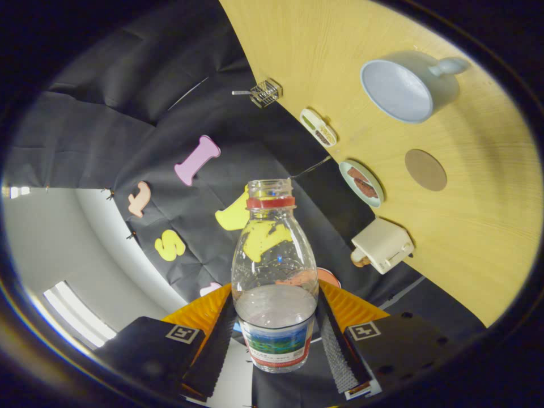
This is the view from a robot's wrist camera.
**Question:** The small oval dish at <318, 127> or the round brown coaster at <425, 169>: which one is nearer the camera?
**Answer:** The round brown coaster, it seems.

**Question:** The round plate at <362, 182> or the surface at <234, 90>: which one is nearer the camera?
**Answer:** The round plate at <362, 182>, it seems.

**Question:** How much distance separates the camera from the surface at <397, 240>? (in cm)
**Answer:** It's about 47.4 cm away.

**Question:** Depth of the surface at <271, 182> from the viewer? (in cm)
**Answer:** About 11.0 cm from the camera.

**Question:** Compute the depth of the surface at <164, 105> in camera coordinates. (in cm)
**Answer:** The surface at <164, 105> sits about 78.8 cm away.

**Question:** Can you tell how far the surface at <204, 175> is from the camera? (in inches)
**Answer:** The depth is 34.8 in.

